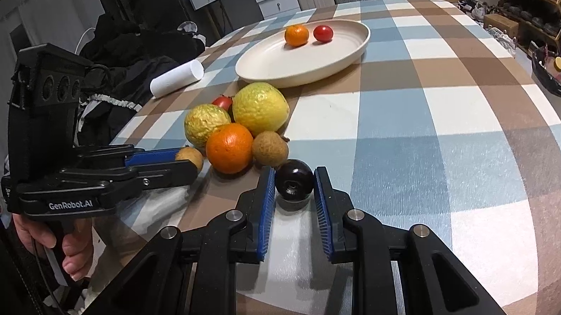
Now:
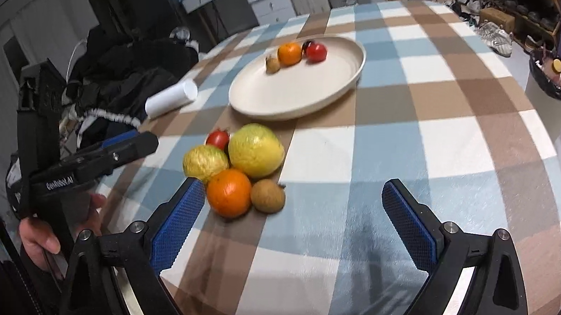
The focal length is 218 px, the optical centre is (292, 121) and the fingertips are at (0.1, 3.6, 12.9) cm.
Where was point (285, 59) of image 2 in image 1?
[292, 41]
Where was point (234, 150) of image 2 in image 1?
[238, 103]
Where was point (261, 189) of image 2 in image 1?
[263, 138]
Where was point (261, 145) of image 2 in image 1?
[267, 97]
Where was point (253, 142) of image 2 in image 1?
[259, 94]
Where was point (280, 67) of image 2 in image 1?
[286, 45]
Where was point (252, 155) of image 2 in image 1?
[257, 107]
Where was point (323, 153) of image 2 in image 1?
[329, 113]
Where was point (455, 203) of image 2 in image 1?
[466, 158]
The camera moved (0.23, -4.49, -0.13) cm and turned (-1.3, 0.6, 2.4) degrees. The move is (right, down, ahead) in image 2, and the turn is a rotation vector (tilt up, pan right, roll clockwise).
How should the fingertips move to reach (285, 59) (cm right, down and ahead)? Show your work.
Same point in image 1: (292, 41)
Lens distortion: too large to triangulate
Depth ≈ 35.6 cm
Right of the camera ≈ -1.2 cm
Down from the camera ≈ -10.4 cm
Offset = (right, down, depth) − fingertips = (-1.2, -10.4, 35.6) − (0.1, 3.6, 12.9) = (-1.3, -14.0, 22.7) cm
Between the fingers? no
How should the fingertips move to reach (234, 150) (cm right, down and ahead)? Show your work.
Same point in image 1: (238, 103)
Lens distortion: small
With the camera's turn undone = (238, 103) rotated by (1.3, -0.6, -2.4) degrees = (235, 100)
Parallax in y = 100 − 150 = -50 px
Pixels from centre = 100 − 121 = -21 px
Depth = (focal length × move down − pixels from centre × move ahead) / parallax = (218 × (-4.49) − (-21) × (-0.13)) / (-50) = (-978.82 − 2.73) / (-50) = -981.55 / (-50) = 19.6 cm
Right of the camera ≈ -5.5 cm
Down from the camera ≈ 2.7 cm
Offset = (right, down, depth) − fingertips = (-5.5, 2.7, 19.6) − (0.1, 3.6, 12.9) = (-5.6, -0.9, 6.7) cm
Between the fingers? no
